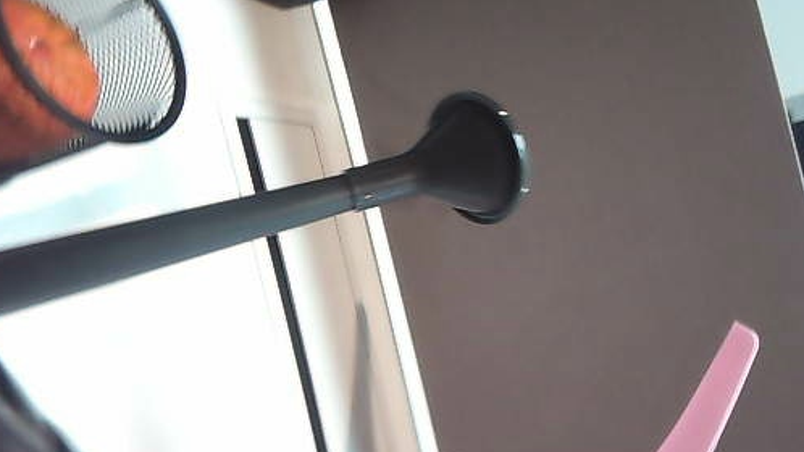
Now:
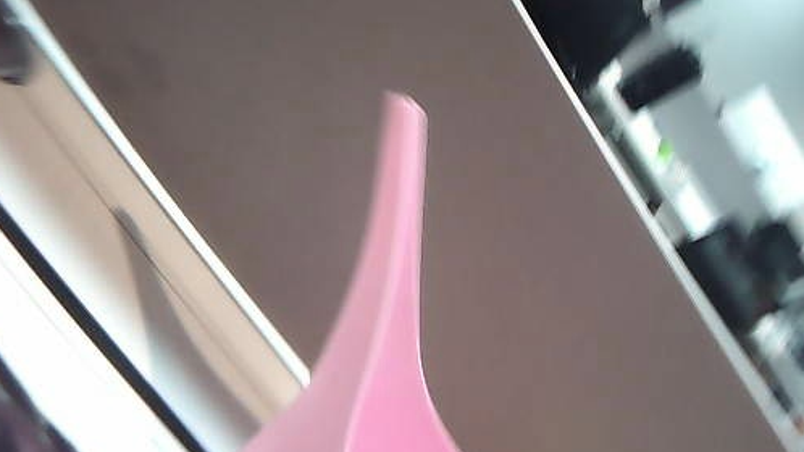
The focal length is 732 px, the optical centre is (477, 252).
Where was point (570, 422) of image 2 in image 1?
out of view
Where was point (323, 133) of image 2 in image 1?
[575, 305]
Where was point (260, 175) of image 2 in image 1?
[495, 319]
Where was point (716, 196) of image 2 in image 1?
hidden
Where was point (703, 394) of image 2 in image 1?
out of view
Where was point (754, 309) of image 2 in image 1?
out of view
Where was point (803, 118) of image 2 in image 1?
out of view
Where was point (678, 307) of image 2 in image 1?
out of view
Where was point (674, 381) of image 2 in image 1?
out of view
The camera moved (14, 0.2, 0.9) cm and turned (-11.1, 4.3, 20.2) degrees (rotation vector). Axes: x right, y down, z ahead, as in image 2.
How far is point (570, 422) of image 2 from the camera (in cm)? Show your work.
In image 1: out of view, so can't triangulate
Depth by eye ≈ 59.0 cm
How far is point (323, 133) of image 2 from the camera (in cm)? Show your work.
In image 1: (575, 305)
Lens distortion: small
Without the rotation = (575, 305) rotated by (11.1, -4.3, -20.2) degrees = (508, 138)
Disparity in x = 508 − 323 = 185 px
Pixels from centre = 508 − 477 = 31 px
Depth = (focal length × move right − pixels from centre × move ahead) / disparity = (732 × 14 − 31 × 0.9) / 185 = (10248 − 27.9) / 185 = 10220.1 / 185 = 55.2 cm
